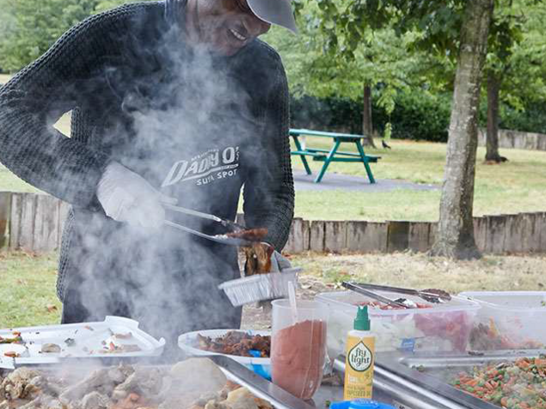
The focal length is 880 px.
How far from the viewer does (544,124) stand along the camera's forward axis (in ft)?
86.4

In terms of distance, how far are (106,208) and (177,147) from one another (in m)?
0.49

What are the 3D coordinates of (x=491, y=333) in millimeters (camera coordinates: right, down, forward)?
(596, 354, 2440)

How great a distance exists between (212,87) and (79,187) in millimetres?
588

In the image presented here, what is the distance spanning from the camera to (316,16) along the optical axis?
7.72m

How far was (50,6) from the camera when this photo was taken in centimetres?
1429

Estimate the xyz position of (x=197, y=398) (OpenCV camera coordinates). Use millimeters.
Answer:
(-148, 379, 1720)

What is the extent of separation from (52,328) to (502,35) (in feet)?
23.7

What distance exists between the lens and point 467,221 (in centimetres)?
857

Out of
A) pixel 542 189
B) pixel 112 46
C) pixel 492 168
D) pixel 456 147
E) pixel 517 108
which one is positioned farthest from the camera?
pixel 517 108

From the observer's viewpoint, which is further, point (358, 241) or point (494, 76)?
point (494, 76)

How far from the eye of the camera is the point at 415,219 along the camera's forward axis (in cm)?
1174

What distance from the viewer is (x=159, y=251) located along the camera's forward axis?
2.57m

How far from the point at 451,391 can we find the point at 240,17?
43.8 inches

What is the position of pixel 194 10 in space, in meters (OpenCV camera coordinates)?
(-0.22, -0.53, 2.42)

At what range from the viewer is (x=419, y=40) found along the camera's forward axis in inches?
325

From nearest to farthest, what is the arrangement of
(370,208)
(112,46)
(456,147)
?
(112,46)
(456,147)
(370,208)

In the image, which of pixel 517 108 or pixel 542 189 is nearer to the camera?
pixel 542 189

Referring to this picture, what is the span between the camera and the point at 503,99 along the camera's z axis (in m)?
22.0

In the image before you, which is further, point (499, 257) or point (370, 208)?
point (370, 208)

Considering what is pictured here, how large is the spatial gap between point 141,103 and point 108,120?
0.35 ft

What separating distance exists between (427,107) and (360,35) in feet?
59.6

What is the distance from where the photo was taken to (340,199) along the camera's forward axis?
12.8 meters
